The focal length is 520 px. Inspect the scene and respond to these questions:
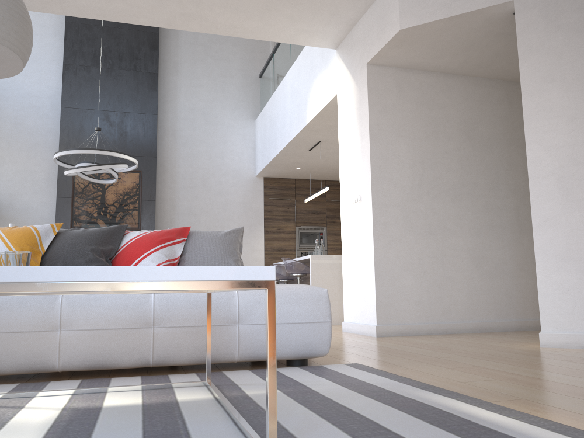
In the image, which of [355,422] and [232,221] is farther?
[232,221]

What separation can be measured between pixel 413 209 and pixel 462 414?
3329mm

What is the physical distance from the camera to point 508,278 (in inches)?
195

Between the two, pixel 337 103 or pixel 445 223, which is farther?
pixel 337 103

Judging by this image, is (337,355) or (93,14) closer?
(337,355)

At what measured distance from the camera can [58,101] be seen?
339 inches

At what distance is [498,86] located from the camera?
524 cm

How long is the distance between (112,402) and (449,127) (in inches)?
163

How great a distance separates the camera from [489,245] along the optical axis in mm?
4939

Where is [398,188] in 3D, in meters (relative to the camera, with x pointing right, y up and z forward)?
(0.98, 0.28, 4.75)

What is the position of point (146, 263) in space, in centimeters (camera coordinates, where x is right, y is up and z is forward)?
(-87, -27, 309)

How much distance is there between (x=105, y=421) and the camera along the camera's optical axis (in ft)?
5.08

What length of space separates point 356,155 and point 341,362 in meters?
2.58

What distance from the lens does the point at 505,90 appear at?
5.26 metres

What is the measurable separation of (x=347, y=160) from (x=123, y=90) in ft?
16.5

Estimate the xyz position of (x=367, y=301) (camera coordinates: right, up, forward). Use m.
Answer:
(0.68, -0.74, 4.69)

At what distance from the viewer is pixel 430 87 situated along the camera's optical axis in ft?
16.4

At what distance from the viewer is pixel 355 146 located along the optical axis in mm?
5031

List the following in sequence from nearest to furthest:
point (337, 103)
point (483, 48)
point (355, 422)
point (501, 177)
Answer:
point (355, 422), point (483, 48), point (501, 177), point (337, 103)

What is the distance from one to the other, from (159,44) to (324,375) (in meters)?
8.27

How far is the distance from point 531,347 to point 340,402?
7.41 ft

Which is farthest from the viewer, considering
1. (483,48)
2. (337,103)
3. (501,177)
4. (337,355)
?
(337,103)

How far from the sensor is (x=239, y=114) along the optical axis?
9.47m
